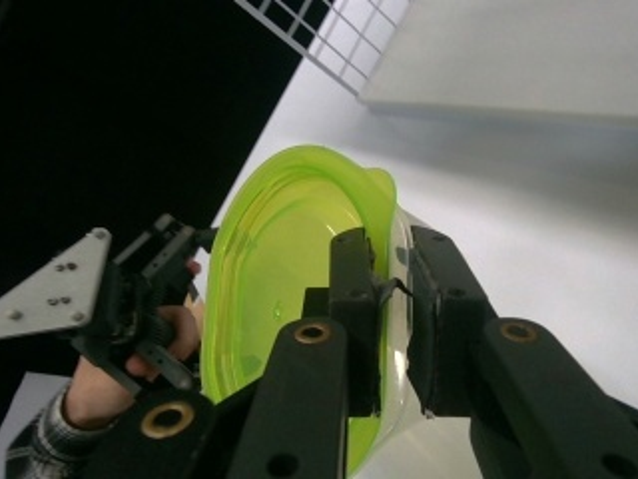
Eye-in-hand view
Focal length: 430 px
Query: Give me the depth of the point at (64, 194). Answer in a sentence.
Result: The distance between the camera and the point at (64, 194) comes out to 110.0cm.
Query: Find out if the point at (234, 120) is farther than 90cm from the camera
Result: Yes.
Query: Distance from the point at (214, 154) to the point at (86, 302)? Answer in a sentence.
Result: Measured point to point, the point at (86, 302) and the point at (214, 154) are 99.4cm apart.
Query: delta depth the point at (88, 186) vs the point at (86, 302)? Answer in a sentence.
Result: Measured from the camera, the point at (88, 186) sits behind the point at (86, 302) by 84.5cm.
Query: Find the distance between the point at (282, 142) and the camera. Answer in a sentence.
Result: The point at (282, 142) appears at a camera distance of 48.2cm.
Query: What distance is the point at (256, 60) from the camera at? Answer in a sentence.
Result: The distance between the lens and the point at (256, 60) is 116.9cm.
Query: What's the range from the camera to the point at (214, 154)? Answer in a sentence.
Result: In this image, the depth of the point at (214, 154) is roughly 121.7cm.
